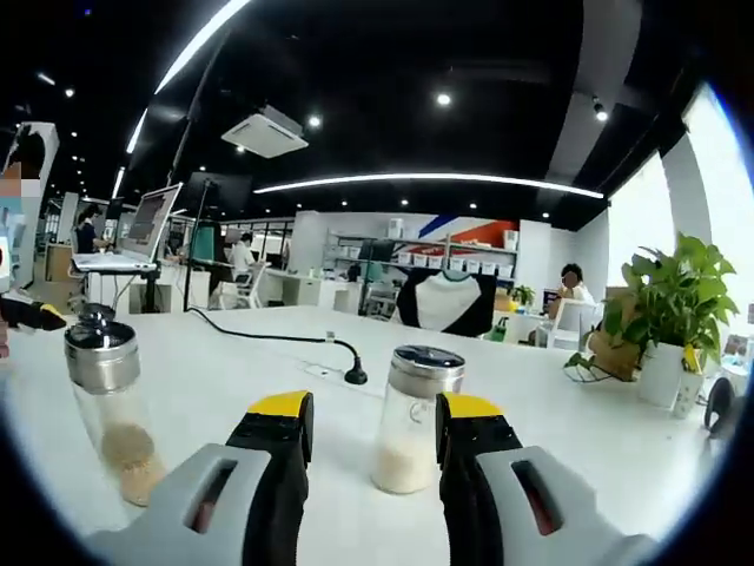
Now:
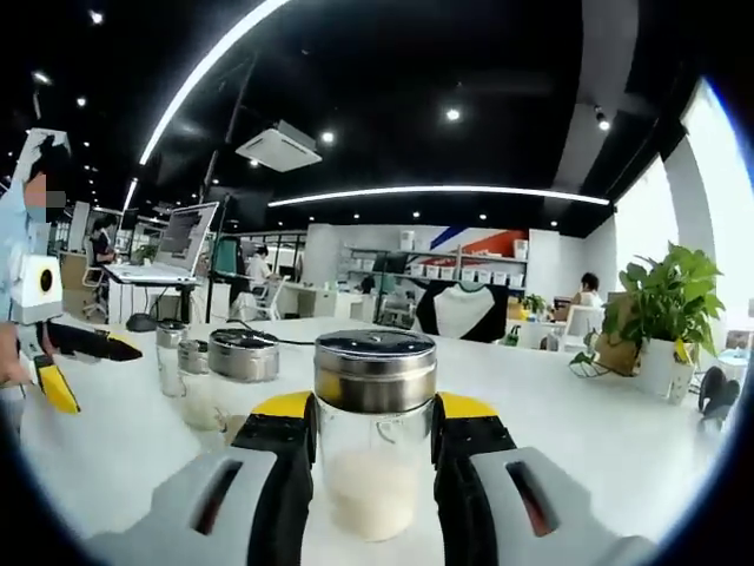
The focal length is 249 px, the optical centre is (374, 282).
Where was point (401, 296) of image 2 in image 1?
[387, 285]
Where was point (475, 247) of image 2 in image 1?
[464, 236]
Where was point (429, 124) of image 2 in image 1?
[420, 111]
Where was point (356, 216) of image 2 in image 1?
[344, 203]
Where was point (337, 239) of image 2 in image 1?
[324, 227]
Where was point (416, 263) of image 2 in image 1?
[403, 251]
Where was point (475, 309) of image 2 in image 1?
[460, 299]
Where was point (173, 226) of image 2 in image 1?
[141, 212]
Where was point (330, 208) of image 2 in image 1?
[316, 195]
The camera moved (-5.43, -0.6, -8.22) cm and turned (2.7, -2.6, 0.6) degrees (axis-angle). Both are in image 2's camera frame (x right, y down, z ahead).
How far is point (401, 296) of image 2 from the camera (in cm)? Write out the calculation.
Same point in image 1: (387, 285)
Lens distortion: small
Without the rotation = (387, 285) rotated by (-2.7, 2.6, -0.6) degrees = (398, 297)
Shift in x = 398 - 401 = -3 px, too small to triangulate
Depth ~ 502.4 cm
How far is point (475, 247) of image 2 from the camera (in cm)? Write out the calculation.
Same point in image 1: (464, 236)
Lens distortion: small
Without the rotation = (464, 236) rotated by (-2.7, 2.6, -0.6) degrees = (476, 246)
Shift in x = 476 - 475 = 1 px, too small to triangulate
Depth ~ 491.6 cm
